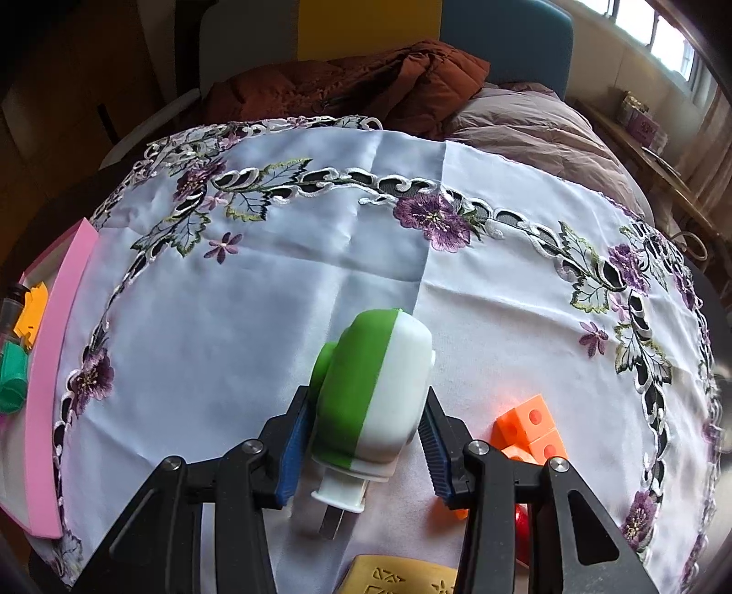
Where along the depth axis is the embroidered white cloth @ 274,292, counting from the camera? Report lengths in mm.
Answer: 157 mm or so.
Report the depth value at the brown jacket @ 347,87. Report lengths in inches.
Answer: 14.9 in or so.
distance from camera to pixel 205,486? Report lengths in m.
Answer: About 0.062 m from the camera.
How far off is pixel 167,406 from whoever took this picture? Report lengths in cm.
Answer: It's roughly 12.1 cm from the lens.
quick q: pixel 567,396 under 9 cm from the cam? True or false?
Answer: false
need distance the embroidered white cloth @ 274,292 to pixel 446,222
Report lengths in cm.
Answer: I'd say 12.7 cm.
